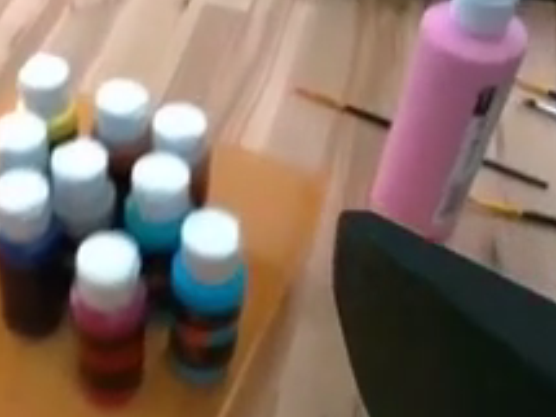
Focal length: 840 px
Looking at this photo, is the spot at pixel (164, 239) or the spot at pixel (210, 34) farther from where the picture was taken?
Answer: spot at pixel (210, 34)
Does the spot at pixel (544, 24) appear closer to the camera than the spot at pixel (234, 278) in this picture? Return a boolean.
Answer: False
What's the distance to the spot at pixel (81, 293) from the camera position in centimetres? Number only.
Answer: 35.9
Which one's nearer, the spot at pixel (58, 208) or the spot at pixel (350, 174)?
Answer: spot at pixel (58, 208)
